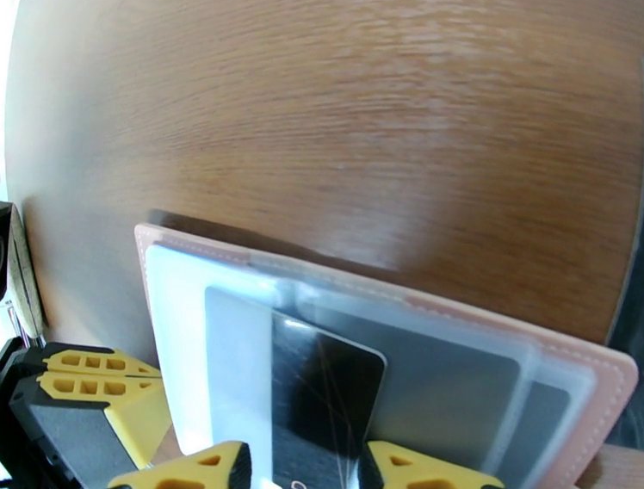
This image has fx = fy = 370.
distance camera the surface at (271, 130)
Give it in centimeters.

~8.5 cm

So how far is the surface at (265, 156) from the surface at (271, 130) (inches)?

~0.3 in

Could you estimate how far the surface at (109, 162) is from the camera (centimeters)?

~13.5 cm

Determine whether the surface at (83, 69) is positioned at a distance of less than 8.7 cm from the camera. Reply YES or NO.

NO

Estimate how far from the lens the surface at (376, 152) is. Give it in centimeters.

~7.2 cm

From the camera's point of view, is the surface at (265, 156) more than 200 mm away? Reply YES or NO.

NO

